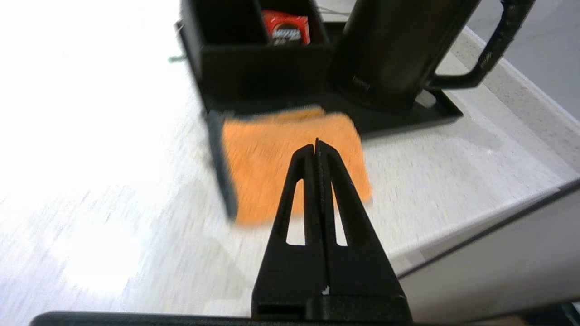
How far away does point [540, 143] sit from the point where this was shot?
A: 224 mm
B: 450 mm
B

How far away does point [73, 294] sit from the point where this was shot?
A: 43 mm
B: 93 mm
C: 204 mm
C

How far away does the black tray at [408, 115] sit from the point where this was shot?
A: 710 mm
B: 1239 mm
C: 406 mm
C

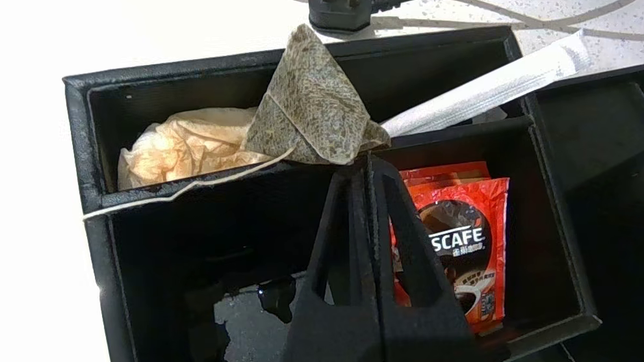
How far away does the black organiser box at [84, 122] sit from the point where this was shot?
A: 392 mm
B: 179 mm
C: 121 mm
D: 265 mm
C

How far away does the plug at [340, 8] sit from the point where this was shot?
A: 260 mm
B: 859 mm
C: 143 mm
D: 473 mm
A

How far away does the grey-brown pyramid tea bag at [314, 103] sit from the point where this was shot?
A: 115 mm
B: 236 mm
A

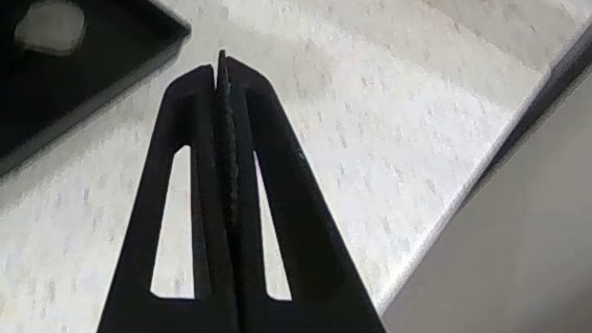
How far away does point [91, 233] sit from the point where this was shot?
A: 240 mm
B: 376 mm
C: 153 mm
A

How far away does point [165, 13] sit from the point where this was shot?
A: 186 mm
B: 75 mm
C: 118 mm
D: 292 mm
D

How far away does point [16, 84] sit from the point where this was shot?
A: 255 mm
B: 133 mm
A

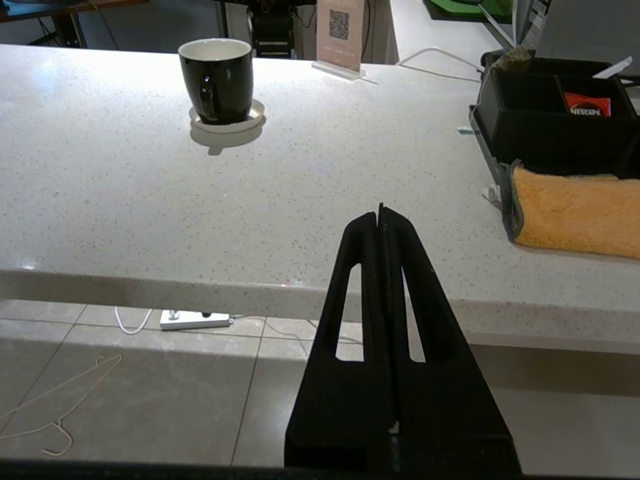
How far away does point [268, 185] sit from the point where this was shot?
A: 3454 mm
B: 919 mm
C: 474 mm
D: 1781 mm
C

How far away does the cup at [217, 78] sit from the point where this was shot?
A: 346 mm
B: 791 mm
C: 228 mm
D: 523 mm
D

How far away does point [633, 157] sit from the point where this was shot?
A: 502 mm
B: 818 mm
A

